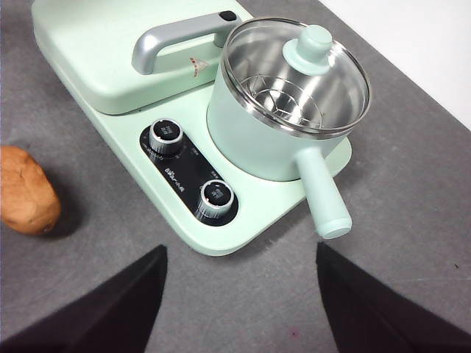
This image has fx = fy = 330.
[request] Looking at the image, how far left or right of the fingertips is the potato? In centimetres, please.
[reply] Maybe 18.6 cm to the left.
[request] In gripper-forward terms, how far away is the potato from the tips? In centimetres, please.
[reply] Around 16.1 cm forward.
